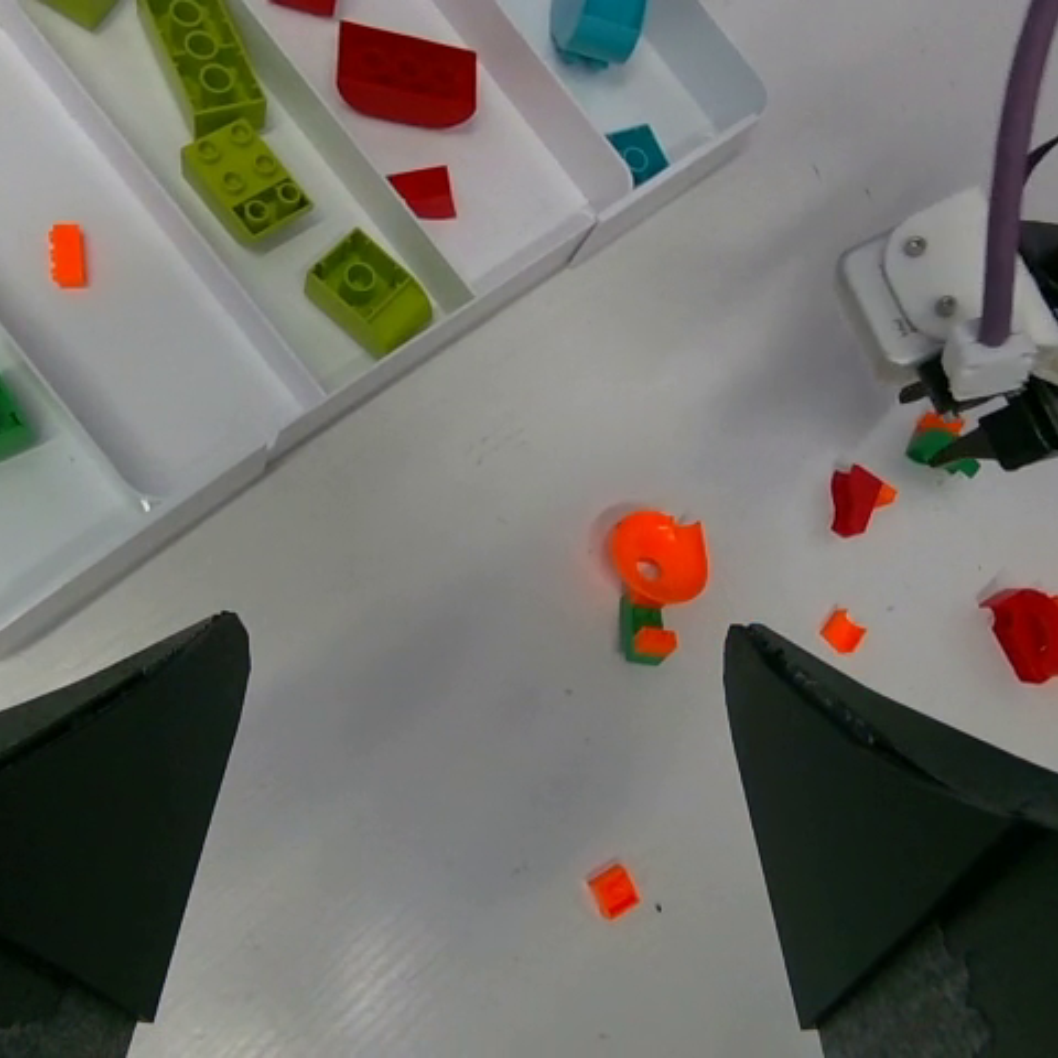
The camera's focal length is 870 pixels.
The true width of the green brick at pixel column 366, row 292 is forty-nine millimetres.
Measured point to point, the green brick at pixel column 366, row 292 and the small orange brick at pixel column 616, row 893 are two hundred seventy-five millimetres apart.
